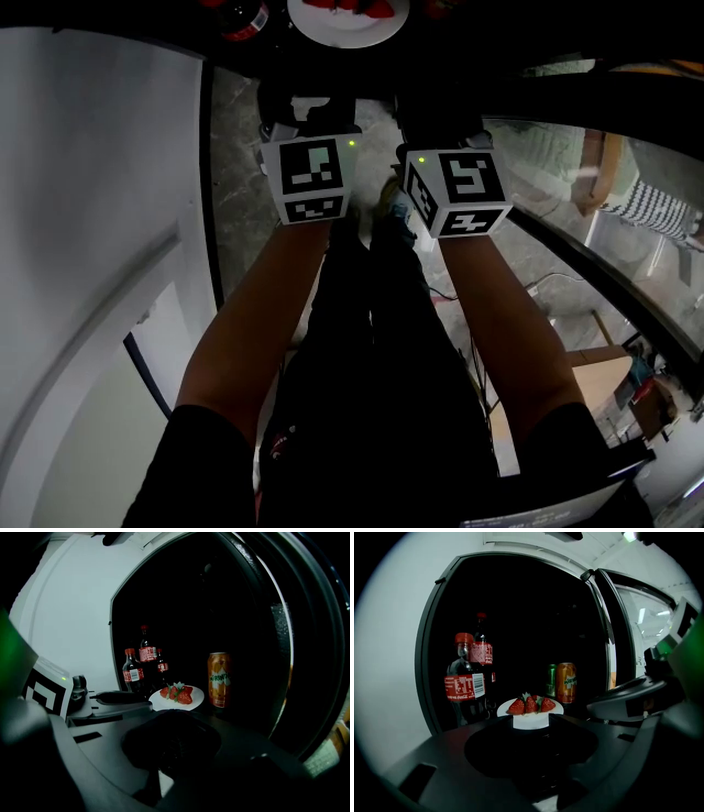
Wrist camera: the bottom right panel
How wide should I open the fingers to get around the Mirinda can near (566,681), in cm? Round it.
The Mirinda can near (566,681): about 6 centimeters.
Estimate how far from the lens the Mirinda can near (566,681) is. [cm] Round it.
About 20 centimeters.
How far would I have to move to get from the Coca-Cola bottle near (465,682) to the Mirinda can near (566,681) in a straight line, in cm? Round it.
Approximately 21 centimeters.
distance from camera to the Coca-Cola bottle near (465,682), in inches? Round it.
I'd estimate 3 inches.
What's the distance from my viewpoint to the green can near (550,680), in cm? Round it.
Depth: 26 centimeters.
